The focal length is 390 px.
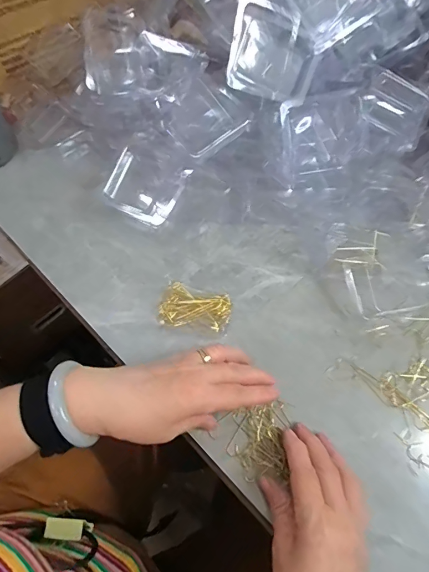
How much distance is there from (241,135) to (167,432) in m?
0.358

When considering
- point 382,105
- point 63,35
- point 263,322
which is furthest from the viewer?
point 63,35

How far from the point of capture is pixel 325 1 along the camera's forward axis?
0.464 m

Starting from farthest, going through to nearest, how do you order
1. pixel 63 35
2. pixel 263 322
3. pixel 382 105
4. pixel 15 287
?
pixel 15 287, pixel 63 35, pixel 382 105, pixel 263 322

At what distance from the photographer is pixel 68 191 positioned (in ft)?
1.601

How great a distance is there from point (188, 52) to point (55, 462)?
52.3 centimetres

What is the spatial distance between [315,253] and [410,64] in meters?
0.310

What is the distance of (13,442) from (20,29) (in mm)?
487

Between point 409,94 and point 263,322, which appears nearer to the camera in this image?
point 263,322

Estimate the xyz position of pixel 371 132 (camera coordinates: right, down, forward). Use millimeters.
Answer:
(191, -187, 475)

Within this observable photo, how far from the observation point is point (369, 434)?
370mm

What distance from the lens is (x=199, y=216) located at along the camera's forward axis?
478mm

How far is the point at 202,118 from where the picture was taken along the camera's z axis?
474 mm

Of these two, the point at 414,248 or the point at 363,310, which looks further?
the point at 414,248

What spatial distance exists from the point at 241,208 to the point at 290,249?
0.264ft

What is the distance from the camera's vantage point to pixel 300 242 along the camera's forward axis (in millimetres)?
472

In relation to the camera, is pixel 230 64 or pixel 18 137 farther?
pixel 18 137

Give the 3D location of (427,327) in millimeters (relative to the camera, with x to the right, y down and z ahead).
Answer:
(229, 45, 425)

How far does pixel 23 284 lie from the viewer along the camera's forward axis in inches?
32.72

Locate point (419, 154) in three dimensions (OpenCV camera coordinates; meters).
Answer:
(0.246, -0.157, 0.471)

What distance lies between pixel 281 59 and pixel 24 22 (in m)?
0.325

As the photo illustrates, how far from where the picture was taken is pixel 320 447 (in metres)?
0.339

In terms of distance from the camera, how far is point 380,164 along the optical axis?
1.589 feet
